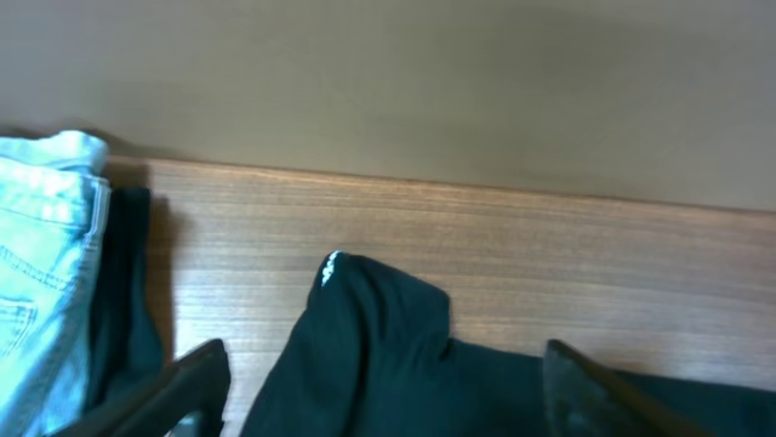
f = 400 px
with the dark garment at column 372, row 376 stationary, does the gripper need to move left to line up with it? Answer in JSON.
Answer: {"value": true}
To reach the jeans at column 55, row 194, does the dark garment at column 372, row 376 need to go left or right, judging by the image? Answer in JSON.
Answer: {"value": "left"}
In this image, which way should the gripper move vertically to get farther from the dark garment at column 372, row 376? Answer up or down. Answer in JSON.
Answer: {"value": "up"}
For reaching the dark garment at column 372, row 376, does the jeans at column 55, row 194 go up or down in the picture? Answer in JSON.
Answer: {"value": "down"}
